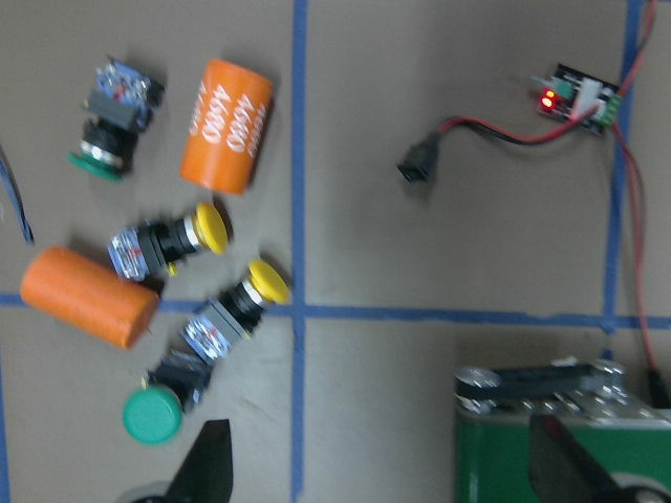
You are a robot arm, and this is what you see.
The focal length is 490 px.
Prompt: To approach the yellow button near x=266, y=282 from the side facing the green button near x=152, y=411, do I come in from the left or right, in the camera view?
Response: Left.

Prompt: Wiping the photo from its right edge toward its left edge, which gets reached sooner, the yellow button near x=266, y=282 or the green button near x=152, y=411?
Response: The yellow button.

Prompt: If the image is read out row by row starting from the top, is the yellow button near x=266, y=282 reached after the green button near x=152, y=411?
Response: No.

